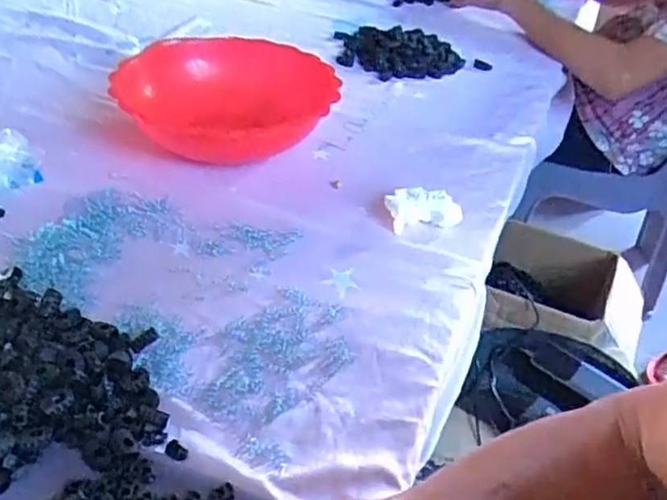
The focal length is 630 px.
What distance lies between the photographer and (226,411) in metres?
0.43

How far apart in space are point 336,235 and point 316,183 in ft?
0.31

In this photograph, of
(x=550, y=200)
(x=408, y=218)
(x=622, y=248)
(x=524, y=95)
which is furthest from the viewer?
(x=622, y=248)

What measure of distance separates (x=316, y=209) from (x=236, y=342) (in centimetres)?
21.1

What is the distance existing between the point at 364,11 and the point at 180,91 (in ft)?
1.47

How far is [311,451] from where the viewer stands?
41.8 cm

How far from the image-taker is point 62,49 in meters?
0.93

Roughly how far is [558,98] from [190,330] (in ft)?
2.36

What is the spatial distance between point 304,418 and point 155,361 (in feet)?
0.39

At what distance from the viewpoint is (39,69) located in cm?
87.8

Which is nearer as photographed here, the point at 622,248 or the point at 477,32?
the point at 477,32

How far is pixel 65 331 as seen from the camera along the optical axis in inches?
17.86

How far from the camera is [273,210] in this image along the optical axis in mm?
633

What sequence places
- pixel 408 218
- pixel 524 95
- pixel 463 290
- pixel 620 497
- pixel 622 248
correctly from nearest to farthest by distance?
pixel 620 497 → pixel 463 290 → pixel 408 218 → pixel 524 95 → pixel 622 248

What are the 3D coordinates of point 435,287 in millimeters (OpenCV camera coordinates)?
(89, 33, 551)

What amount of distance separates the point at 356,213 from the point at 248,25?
0.58 metres

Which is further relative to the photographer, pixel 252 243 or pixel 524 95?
pixel 524 95

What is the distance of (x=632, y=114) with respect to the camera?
0.99 meters

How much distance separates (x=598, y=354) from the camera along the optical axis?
2.964 feet

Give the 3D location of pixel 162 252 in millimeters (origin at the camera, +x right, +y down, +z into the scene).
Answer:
(-159, 2, 578)

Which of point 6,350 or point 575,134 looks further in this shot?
point 575,134

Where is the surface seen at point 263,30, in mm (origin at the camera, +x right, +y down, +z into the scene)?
(-123, -385, 1100)

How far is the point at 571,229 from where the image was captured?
1.50 metres
